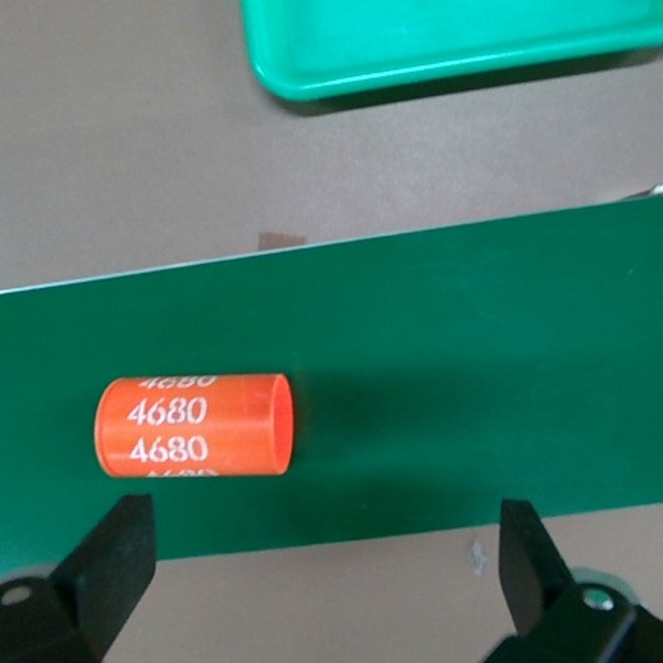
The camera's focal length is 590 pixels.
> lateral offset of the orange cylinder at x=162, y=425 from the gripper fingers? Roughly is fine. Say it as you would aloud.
Left: three inches.
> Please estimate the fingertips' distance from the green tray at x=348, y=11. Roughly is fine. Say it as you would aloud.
Twelve inches.
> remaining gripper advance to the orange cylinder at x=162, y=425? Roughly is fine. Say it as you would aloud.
Four inches.
